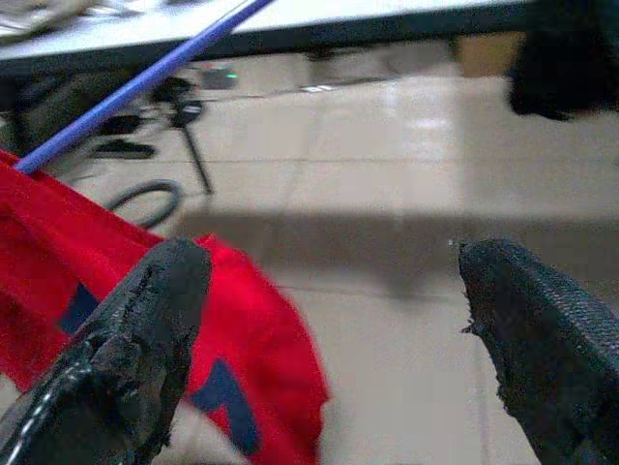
Quick one: depth of the surface at (537, 404), in centimetres? -> I'd say 7.1 centimetres.
Can you tell how far the surface at (155, 375) is from the camera, in centimetres? -> The camera is 6.7 centimetres from the surface at (155, 375).
Measure the surface at (349, 16) to the surface at (537, 404), straight line. Report lengths in centimetres. -> ~31.1 centimetres
Is the surface at (111, 46) or is the surface at (336, 269) the farther one from the camera? -> The surface at (336, 269) is further.
I'd like the distance from the camera to the surface at (211, 265). Report lengths in centimetres. -> Maybe 10.0 centimetres.
The surface at (345, 291) is further than the surface at (349, 16) by how much, in centimetres? -> 65.7 centimetres, approximately.
